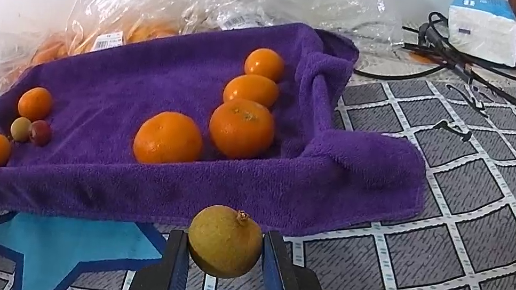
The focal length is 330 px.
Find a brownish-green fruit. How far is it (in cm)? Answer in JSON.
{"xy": [225, 242], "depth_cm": 10.7}
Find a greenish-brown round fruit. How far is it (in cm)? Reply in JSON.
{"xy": [21, 125], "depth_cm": 27.3}
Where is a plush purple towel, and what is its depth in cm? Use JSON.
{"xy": [320, 177], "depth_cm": 15.1}
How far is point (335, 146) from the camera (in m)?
0.152
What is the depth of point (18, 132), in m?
0.271
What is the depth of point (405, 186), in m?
0.154
